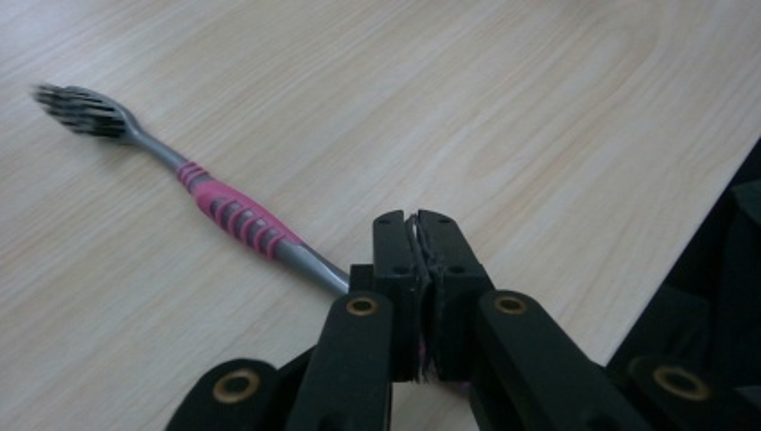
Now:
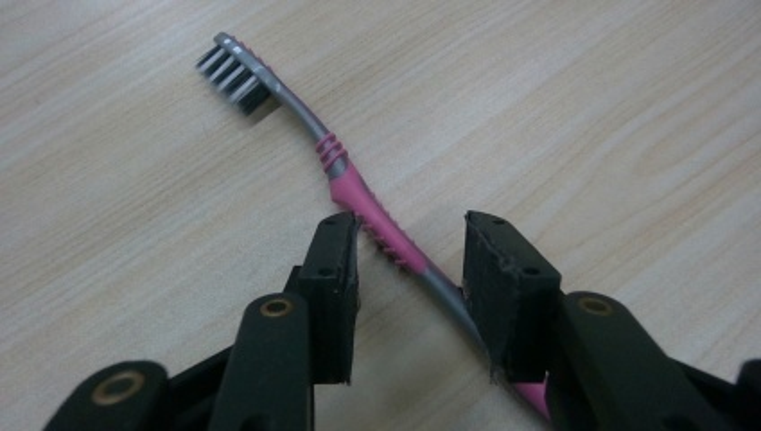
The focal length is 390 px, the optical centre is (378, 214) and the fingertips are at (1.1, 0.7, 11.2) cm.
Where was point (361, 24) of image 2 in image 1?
[206, 76]
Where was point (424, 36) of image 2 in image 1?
[266, 80]
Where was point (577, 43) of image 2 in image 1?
[407, 69]
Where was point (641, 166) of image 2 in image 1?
[474, 168]
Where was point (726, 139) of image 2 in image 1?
[544, 135]
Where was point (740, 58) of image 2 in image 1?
[547, 66]
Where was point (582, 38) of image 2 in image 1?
[411, 65]
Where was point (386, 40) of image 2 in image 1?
[230, 88]
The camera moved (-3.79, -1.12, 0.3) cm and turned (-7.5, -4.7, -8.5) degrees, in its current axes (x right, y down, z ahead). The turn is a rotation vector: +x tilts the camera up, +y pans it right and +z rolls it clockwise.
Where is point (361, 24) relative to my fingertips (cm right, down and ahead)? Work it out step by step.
Same point in image 1: (206, 76)
Lens distortion: small
Corrected for the turn = (206, 76) rotated by (7.5, 4.7, 8.5) degrees = (260, -2)
Shift in x = 260 - 361 = -101 px
Pixels from centre = 260 - 378 = -118 px
Depth = (focal length * move right - pixels from centre * move ahead) / shift = (390 * (-3.79) - (-118) * 0.3) / (-101) = (-1478.1 - (-35.4)) / (-101) = -1442.7 / (-101) = 14.3 cm
Right of the camera = (x - centre x) * depth / focal length = (361 - 378) * 14.3 / 390 = -0.6 cm
Down from the camera = (y - centre y) * depth / focal length = (24 - 214) * 14.3 / 390 = -7.0 cm
From the fingertips = (right, down, depth) - fingertips = (-0.6, -7.0, 14.3) - (1.1, 0.7, 11.2) = (-1.7, -7.7, 3.1) cm
Would closing now pinch that exact spot? no
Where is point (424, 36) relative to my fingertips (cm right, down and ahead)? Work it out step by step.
Same point in image 1: (266, 80)
Lens distortion: small
Corrected for the turn = (266, 80) rotated by (7.5, 4.7, 8.5) degrees = (320, 9)
Shift in x = 320 - 424 = -104 px
Pixels from centre = 320 - 378 = -58 px
Depth = (focal length * move right - pixels from centre * move ahead) / shift = (390 * (-3.79) - (-58) * 0.3) / (-104) = (-1478.1 - (-17.4)) / (-104) = -1460.7 / (-104) = 14.0 cm
Right of the camera = (x - centre x) * depth / focal length = (424 - 378) * 14.0 / 390 = 1.7 cm
Down from the camera = (y - centre y) * depth / focal length = (36 - 214) * 14.0 / 390 = -6.4 cm
From the fingertips = (right, down, depth) - fingertips = (1.7, -6.4, 14.0) - (1.1, 0.7, 11.2) = (0.6, -7.1, 2.8) cm
Would closing now pinch that exact spot? no
